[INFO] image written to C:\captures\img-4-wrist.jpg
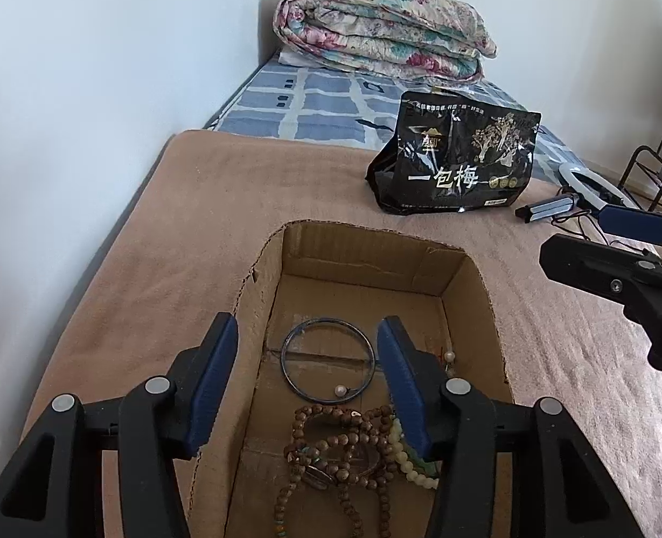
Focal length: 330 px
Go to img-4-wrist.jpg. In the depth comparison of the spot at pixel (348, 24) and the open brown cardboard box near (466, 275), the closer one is the open brown cardboard box near (466, 275).
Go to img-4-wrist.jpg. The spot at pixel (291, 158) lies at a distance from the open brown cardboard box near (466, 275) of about 29.2 centimeters.
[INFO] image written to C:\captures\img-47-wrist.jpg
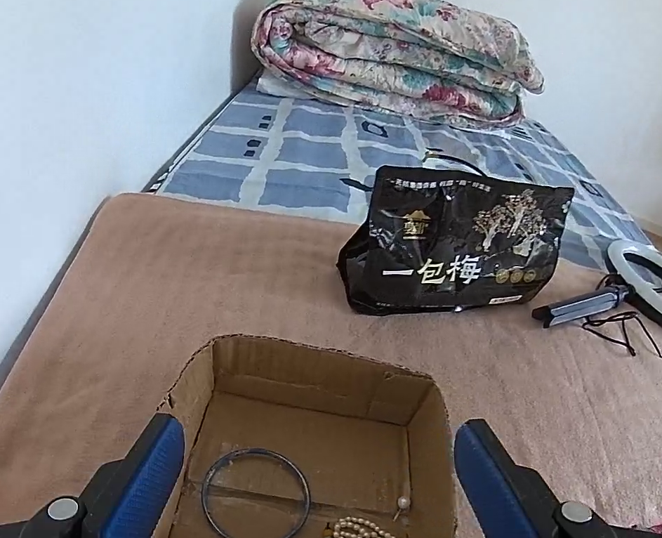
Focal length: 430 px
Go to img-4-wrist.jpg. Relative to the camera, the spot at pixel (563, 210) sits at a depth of 45.5 centimeters.
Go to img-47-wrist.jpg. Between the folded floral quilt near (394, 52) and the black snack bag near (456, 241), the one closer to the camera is the black snack bag.
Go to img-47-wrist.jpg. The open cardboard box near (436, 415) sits 27.1 centimeters from the camera.
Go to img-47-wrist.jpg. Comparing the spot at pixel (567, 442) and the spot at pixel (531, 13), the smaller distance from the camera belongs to the spot at pixel (567, 442).
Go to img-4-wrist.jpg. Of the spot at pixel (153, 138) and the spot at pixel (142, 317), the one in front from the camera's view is the spot at pixel (142, 317).
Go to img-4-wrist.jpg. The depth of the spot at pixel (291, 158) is 44.4 centimeters.
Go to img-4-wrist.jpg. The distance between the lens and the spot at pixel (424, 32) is 82.4 centimeters.
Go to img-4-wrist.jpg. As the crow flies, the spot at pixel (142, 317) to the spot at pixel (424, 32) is 107.1 centimeters.
